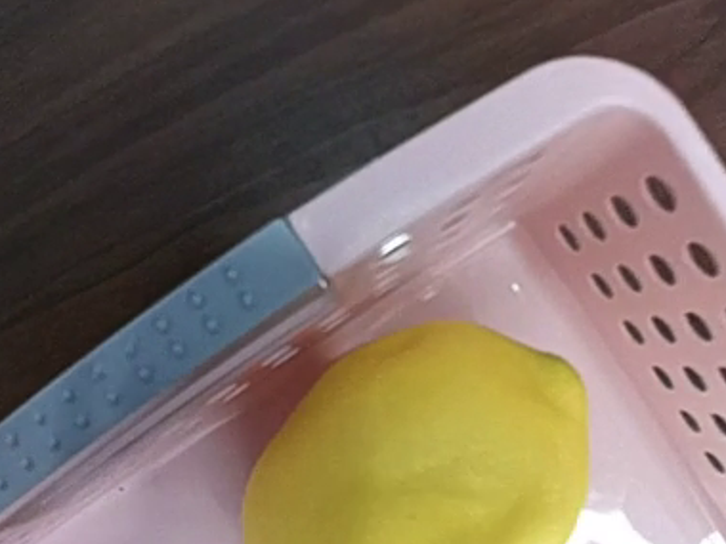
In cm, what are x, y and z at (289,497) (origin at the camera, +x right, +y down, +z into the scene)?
(-1.5, 4.3, 11.8)

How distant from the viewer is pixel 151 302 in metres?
0.176

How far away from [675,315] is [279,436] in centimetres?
8.8

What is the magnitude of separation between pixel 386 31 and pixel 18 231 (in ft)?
0.416

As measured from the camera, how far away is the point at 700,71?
18.7 centimetres

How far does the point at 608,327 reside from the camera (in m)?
0.162

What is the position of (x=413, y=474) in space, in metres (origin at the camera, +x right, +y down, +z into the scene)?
(0.009, 0.036, 0.112)

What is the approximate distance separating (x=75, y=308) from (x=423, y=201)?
12.5cm

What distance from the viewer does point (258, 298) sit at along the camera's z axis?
0.092 meters

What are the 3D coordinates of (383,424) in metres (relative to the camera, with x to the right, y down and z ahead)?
(0.003, 0.028, 0.115)

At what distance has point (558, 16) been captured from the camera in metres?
0.187

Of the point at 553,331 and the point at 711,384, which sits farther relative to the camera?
the point at 553,331

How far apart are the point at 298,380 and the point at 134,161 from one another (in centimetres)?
7.9

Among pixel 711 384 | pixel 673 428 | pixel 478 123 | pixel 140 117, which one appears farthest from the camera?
pixel 140 117

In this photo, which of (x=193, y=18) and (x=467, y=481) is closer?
(x=467, y=481)

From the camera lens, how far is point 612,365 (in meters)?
0.170

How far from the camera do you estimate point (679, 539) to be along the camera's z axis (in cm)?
16.7

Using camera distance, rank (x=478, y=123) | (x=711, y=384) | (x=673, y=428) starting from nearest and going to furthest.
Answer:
(x=478, y=123) → (x=711, y=384) → (x=673, y=428)

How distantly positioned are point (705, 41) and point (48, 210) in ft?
0.719

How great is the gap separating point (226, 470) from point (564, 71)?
0.435 ft

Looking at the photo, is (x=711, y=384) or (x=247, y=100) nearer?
(x=711, y=384)

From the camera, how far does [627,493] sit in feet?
0.552

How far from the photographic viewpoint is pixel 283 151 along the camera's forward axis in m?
0.181
